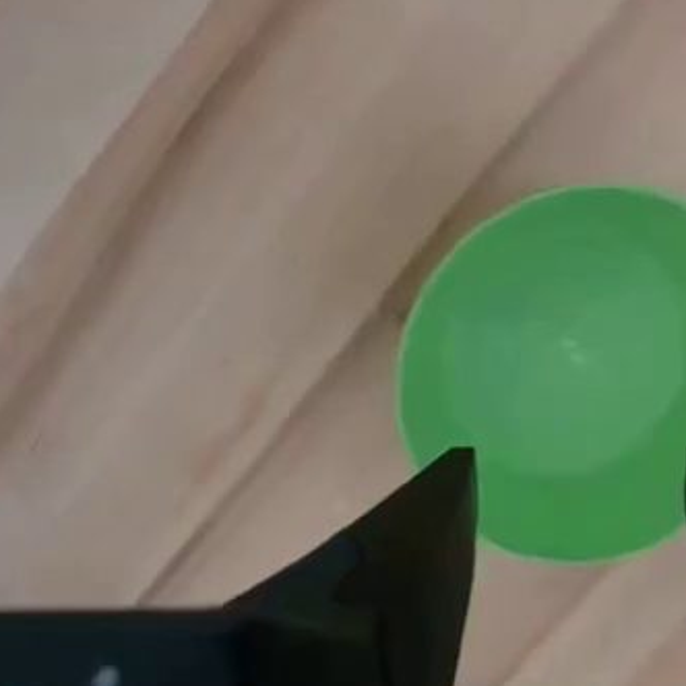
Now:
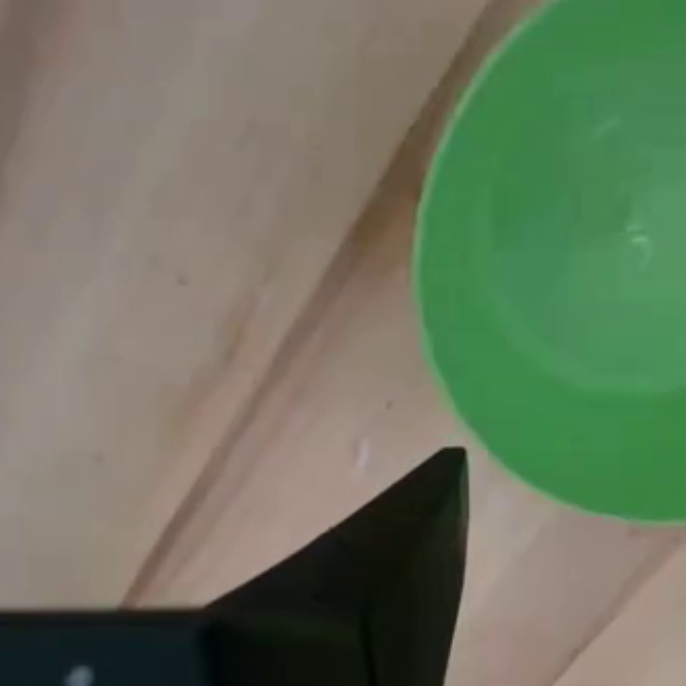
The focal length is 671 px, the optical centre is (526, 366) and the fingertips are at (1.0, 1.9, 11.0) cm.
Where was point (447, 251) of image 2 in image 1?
[419, 362]
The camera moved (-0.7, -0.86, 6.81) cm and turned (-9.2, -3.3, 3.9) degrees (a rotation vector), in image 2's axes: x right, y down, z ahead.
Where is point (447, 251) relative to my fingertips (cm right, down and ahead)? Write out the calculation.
Same point in image 1: (419, 362)
Lens distortion: small
With the camera's turn undone = (419, 362) rotated by (9.2, 3.3, -3.9) degrees = (454, 260)
Parallax in y = 260 − 251 = 9 px, too small to triangulate
Depth by eye ≈ 14.8 cm
Right of the camera = (x − centre x) × depth / focal length = (447 − 526) × 14.8 / 671 = -1.7 cm
Down from the camera = (y − centre y) × depth / focal length = (251 − 366) × 14.8 / 671 = -2.5 cm
Offset = (right, down, depth) − fingertips = (-1.7, -2.5, 14.8) − (1.0, 1.9, 11.0) = (-2.7, -4.4, 3.8) cm
Would the fingertips close on that exact spot? no
